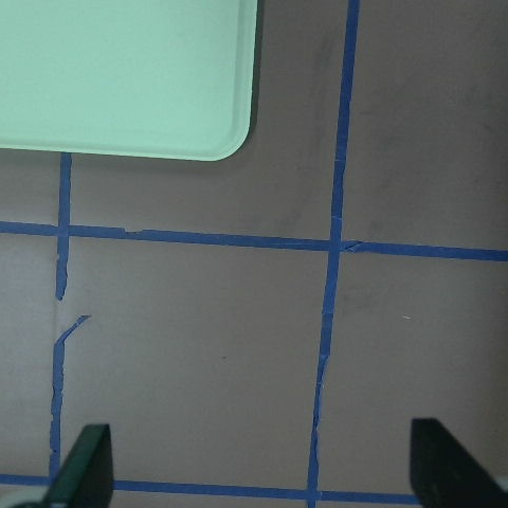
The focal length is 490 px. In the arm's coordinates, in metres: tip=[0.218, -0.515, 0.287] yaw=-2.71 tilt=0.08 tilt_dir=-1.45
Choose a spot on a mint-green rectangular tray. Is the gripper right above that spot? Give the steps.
Mint-green rectangular tray: pixel (147, 78)
Going straight down, the gripper lands at: (230, 310)
Gap right in the image ≈ -0.066 m
Gap up in the image ≈ 0.203 m
Image right, in the arm's axes = (cos(yaw), sin(yaw)) = (cos(-2.71), sin(-2.71)) = (-0.908, -0.418)
Image up, in the arm's axes = (-sin(yaw), cos(yaw)) = (0.418, -0.908)
Move = gap right * image right + gap up * image up = -0.066 * (-0.908, -0.418) + 0.203 * (0.418, -0.908) = (0.145, -0.157) m
New position = tip + move = (0.218, -0.515) + (0.145, -0.157) = (0.363, -0.672) m
Length of the move = sqrt(0.145^2 + (-0.157)^2) = 0.214 m
Lined up (within 0.02 m)? 0.214 >= 0.02, so no
